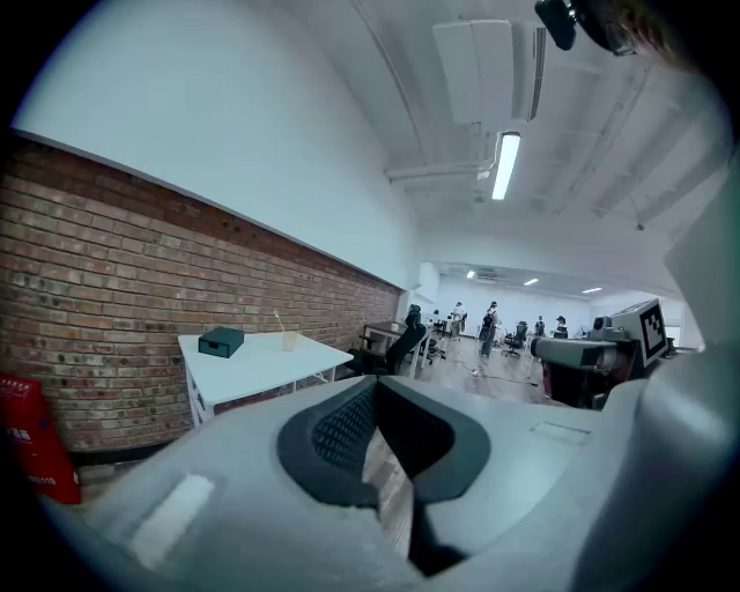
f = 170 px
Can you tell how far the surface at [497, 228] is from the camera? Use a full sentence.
The z-distance from the camera to the surface at [497, 228] is 2.82 meters.
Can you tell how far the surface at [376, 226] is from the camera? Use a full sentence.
The z-distance from the camera to the surface at [376, 226] is 1.99 meters.
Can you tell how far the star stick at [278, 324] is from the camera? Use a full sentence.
The z-distance from the camera to the star stick at [278, 324] is 1.18 meters.
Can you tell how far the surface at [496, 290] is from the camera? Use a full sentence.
The z-distance from the camera to the surface at [496, 290] is 5.16 meters.
